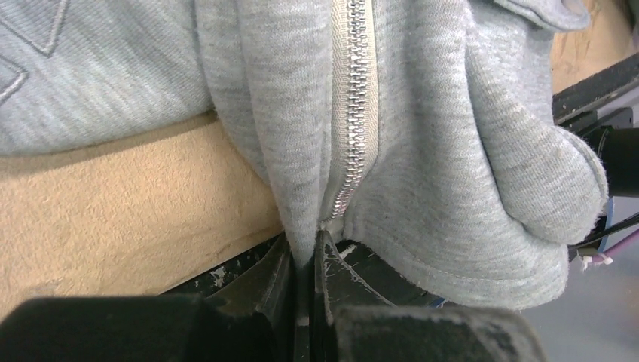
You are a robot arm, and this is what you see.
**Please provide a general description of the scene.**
A grey garment with a zipper lies in folds over a tan surface. Dark gripper fingers at the bottom of the view are pinching part of it. Some dark and pinkish items are partly visible at the right side.

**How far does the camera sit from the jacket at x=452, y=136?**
~11.3 centimetres

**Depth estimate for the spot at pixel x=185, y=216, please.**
~11.9 centimetres

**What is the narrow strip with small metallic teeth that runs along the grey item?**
It is a zipper.

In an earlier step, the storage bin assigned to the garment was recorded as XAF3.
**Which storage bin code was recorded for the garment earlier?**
XAF3

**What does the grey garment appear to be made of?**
Soft knitted fabric

